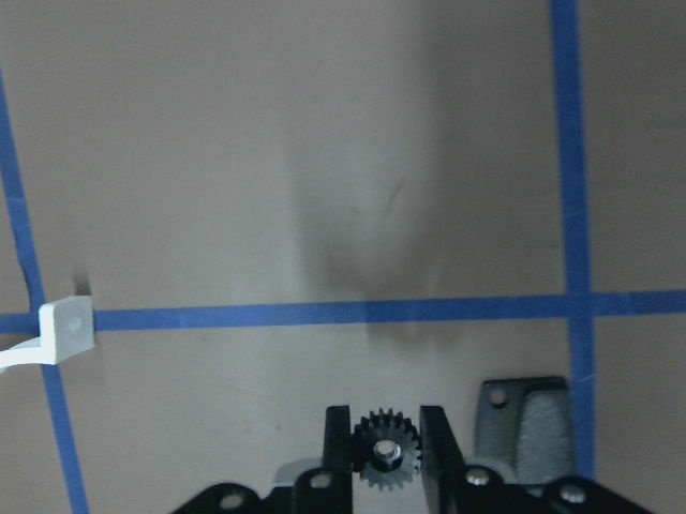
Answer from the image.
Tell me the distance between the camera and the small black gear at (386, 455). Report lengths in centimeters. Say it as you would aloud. fourteen centimetres
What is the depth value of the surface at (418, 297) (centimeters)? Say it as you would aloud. twenty-one centimetres
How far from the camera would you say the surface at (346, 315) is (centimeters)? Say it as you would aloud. twenty-two centimetres
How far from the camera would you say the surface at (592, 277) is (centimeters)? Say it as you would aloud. twenty centimetres
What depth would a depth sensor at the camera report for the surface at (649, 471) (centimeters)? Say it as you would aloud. twenty-one centimetres
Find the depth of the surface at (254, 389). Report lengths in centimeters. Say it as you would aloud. twenty-three centimetres
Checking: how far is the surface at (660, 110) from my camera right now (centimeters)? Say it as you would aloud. nineteen centimetres
